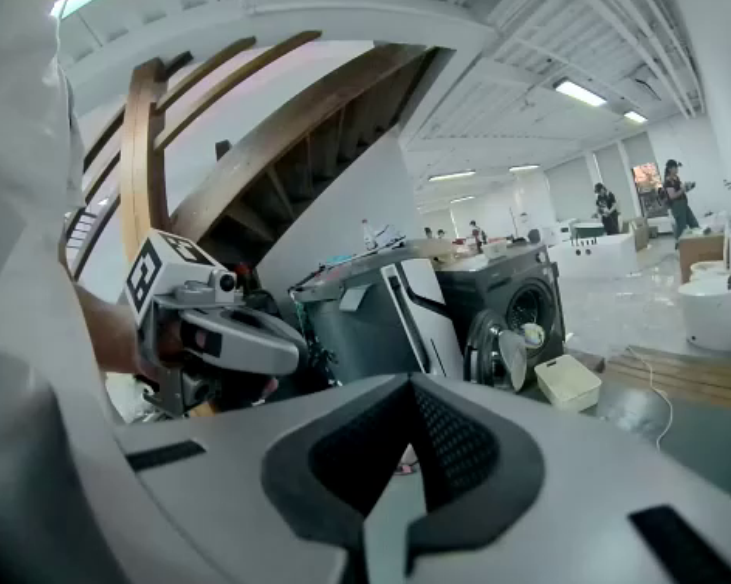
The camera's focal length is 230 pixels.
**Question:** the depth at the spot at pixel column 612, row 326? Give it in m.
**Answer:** 1.66m

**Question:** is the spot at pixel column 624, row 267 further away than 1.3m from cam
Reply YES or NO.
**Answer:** YES

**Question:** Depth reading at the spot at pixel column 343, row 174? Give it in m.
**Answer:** 2.22m

